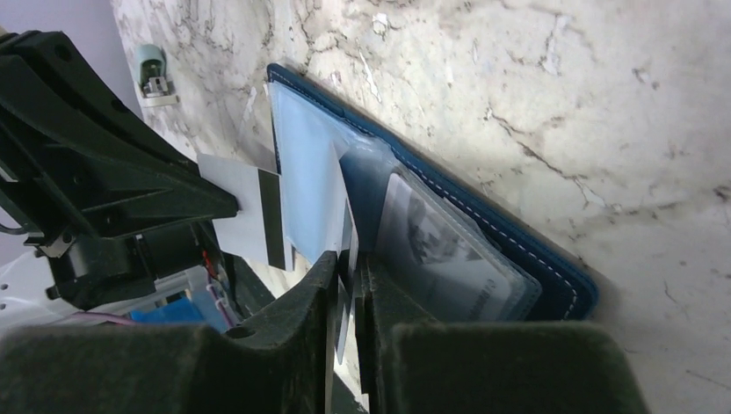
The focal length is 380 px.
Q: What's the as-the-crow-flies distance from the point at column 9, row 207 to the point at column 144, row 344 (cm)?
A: Somewhere around 22.4 cm.
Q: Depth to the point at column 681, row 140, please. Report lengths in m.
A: I'd estimate 0.069 m.
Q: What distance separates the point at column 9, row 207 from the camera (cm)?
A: It's about 18.9 cm away.
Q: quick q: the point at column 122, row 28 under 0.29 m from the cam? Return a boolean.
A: False
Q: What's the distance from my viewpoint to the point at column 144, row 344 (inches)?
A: Its depth is about 1.3 in.
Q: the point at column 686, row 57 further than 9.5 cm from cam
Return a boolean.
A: False
